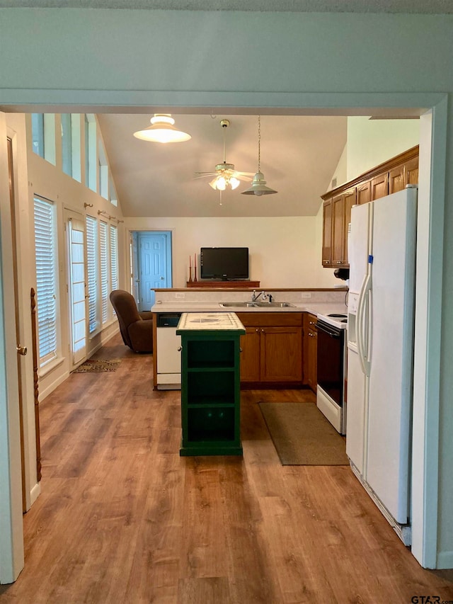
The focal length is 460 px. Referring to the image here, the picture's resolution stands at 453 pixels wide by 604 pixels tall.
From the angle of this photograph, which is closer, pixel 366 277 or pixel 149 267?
pixel 366 277

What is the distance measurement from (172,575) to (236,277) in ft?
26.8

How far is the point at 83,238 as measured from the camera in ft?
21.2

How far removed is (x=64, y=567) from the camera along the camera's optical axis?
217 cm

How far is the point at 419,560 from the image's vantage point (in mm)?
2209

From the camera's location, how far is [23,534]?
2430mm

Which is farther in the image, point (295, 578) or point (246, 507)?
point (246, 507)

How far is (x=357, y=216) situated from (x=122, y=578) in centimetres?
240

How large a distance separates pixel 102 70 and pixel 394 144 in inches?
124

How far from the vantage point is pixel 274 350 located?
5.04 meters

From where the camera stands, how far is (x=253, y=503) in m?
2.76

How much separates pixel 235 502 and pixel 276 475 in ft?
1.46

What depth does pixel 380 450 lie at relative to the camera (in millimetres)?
2594

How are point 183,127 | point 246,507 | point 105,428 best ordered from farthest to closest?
point 183,127 → point 105,428 → point 246,507

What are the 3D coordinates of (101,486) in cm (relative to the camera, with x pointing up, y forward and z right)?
(-118, 295, -80)

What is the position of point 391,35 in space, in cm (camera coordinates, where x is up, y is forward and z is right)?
(118, 205, 73)

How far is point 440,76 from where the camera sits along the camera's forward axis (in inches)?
81.5

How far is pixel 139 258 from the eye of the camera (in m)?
10.6

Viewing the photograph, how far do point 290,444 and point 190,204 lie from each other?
702cm

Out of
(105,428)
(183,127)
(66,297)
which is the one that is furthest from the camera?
(183,127)

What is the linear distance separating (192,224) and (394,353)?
8217 millimetres

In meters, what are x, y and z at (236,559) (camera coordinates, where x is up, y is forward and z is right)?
(-1.24, 2.23, 0.05)
